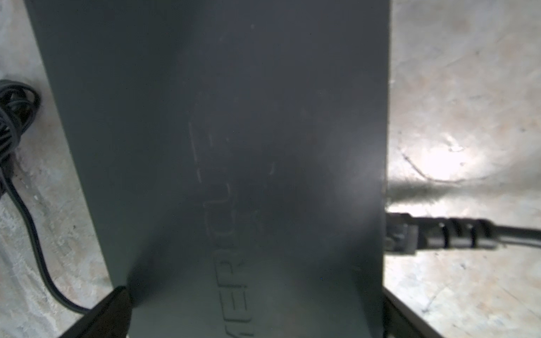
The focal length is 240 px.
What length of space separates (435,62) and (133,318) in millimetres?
140

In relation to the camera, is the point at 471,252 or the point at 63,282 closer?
the point at 471,252

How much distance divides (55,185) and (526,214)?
0.663 ft

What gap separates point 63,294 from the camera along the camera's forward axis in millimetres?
132

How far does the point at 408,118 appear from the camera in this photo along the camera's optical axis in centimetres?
9.0

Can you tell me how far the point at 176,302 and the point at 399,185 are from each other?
9.4 centimetres

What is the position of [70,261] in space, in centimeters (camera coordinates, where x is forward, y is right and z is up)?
(12.4, -11.3, -4.9)

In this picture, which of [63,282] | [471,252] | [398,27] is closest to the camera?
[398,27]

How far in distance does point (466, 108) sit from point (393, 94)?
2.4 cm

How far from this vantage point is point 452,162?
3.66 inches

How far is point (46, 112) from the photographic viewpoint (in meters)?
0.10

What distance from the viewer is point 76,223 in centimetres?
11.6

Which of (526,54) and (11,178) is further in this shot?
(11,178)

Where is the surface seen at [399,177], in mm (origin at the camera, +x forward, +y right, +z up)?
(96, 48, -3)

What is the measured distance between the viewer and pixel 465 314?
0.11 m

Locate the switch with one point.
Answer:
(204, 88)

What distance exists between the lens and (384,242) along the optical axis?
0.07 meters

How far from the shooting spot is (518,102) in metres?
0.09
